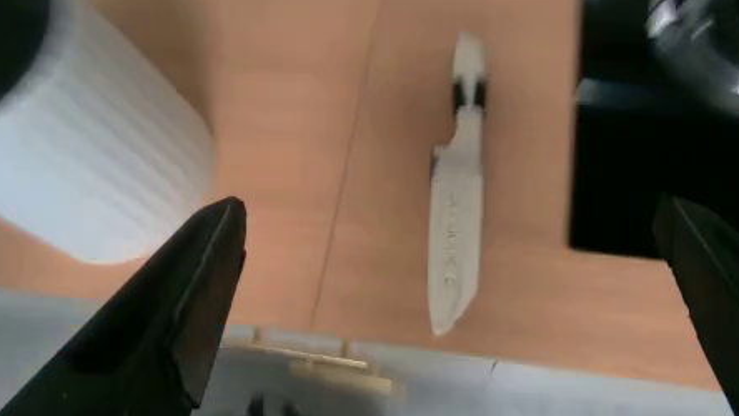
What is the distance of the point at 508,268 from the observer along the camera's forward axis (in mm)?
426

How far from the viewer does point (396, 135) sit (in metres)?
0.488

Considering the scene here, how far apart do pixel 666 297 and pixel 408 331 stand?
0.661 ft

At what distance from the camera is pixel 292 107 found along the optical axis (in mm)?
516

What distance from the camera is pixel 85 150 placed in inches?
13.86

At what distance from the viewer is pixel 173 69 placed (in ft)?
1.812

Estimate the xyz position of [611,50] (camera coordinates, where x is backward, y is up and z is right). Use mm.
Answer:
(-486, 145, 224)

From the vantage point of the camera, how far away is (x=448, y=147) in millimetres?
468

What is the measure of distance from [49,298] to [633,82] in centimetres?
54.2

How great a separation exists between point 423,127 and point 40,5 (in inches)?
11.36

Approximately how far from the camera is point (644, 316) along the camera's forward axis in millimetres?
396

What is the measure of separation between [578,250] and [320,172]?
229mm

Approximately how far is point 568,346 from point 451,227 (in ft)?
0.421

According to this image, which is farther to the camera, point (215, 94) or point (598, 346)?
point (215, 94)

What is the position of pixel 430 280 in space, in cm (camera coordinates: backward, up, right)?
(-42.4, -5.7, 4.8)

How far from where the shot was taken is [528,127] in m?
0.471

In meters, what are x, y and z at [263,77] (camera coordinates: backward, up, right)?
(-0.534, 0.125, -0.100)

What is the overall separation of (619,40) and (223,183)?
0.384 meters

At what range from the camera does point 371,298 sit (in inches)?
17.08
